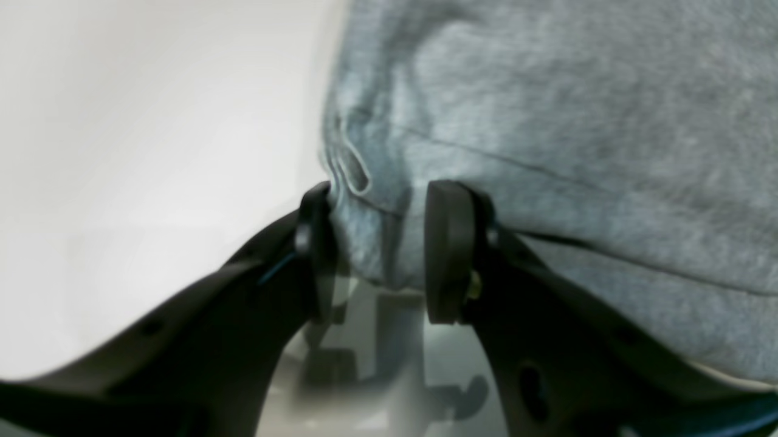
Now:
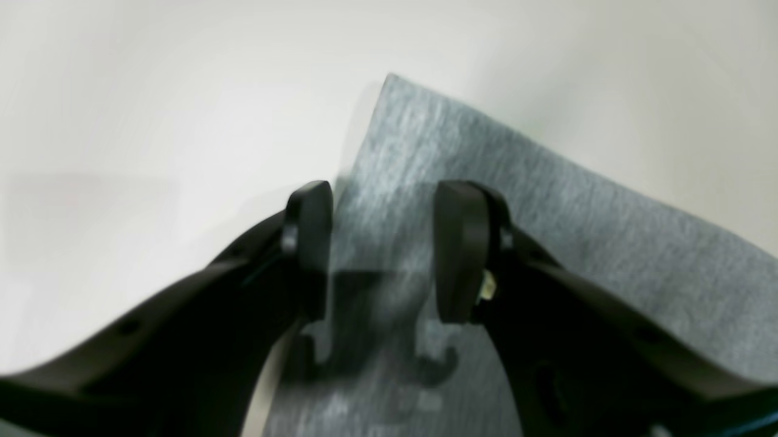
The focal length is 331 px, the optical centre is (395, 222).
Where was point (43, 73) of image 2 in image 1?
out of view
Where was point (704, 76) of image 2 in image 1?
out of view
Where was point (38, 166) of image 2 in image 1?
out of view
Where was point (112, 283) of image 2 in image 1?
[40, 24]
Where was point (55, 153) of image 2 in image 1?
out of view
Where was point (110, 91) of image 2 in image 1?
out of view
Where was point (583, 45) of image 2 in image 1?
out of view
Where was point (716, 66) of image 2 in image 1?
out of view
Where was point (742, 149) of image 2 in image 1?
out of view
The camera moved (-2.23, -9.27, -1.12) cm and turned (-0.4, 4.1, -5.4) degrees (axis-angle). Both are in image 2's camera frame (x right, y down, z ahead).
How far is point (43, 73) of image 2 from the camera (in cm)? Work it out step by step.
In image 1: out of view, so can't triangulate
Estimated depth ≈ 9.8 cm
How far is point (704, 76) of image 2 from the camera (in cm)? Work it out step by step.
In image 1: out of view, so can't triangulate
Estimated depth ≈ 15.3 cm
